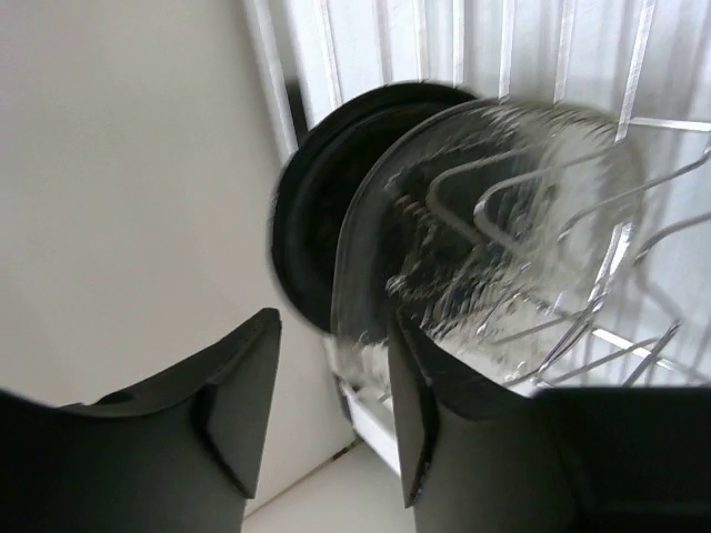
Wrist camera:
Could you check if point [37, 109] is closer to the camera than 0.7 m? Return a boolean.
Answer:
True
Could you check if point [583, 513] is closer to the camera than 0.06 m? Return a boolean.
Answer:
True
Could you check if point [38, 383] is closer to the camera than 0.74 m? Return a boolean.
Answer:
True
